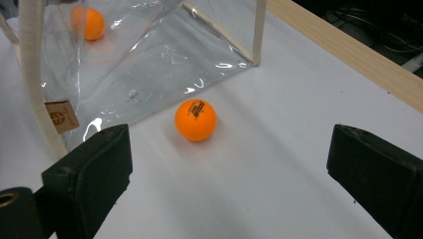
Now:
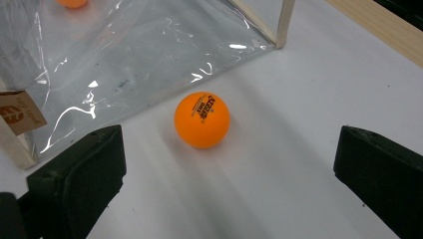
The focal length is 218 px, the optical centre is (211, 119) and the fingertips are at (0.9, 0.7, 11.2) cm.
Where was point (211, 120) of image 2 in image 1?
[202, 118]
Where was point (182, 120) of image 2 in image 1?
[180, 119]
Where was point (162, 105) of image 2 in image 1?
[164, 111]
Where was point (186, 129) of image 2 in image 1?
[183, 126]
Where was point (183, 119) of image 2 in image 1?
[181, 119]
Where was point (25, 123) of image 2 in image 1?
[65, 125]
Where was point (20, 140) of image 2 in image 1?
[61, 138]
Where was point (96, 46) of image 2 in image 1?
[111, 68]
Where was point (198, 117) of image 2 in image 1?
[192, 116]
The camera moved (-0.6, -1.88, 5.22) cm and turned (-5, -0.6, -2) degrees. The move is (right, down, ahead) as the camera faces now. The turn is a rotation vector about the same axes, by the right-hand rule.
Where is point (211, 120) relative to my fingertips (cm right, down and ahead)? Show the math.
In image 1: (202, 118)
Lens distortion: small
Corrected for the turn = (202, 118) rotated by (5, 0.6, 2) degrees = (205, 99)
Shift in y = 99 - 120 = -21 px
Pixels from centre = 99 - 119 = -20 px
Depth = (focal length · move down - pixels from centre · move ahead) / shift = (218 · (-1.88) - (-20) · 5.22) / (-21) = (-409.84 - (-104.4)) / (-21) = -305.44 / (-21) = 14.5 cm
Right of the camera = (x - centre x) · depth / focal length = (211 - 211) · 14.5 / 218 = 0.0 cm
Down from the camera = (y - centre y) · depth / focal length = (120 - 119) · 14.5 / 218 = 0.1 cm
Offset = (right, down, depth) - fingertips = (0.0, 0.1, 14.5) - (0.9, 0.7, 11.2) = (-0.9, -0.6, 3.3) cm
Between the fingers? no
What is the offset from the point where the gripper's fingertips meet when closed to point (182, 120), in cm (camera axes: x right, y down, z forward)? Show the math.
In image 1: (180, 119)
Lens distortion: small
Corrected for the turn = (180, 119) rotated by (5, 0.6, 2) degrees = (183, 99)
Shift in y = 99 - 120 = -21 px
Pixels from centre = 99 - 119 = -20 px
Depth = (focal length · move down - pixels from centre · move ahead) / shift = (218 · (-1.88) - (-20) · 5.22) / (-21) = (-409.84 - (-104.4)) / (-21) = -305.44 / (-21) = 14.5 cm
Right of the camera = (x - centre x) · depth / focal length = (182 - 211) · 14.5 / 218 = -1.9 cm
Down from the camera = (y - centre y) · depth / focal length = (120 - 119) · 14.5 / 218 = 0.1 cm
Offset = (right, down, depth) - fingertips = (-1.9, 0.1, 14.5) - (0.9, 0.7, 11.2) = (-2.8, -0.6, 3.3) cm
Between the fingers? no
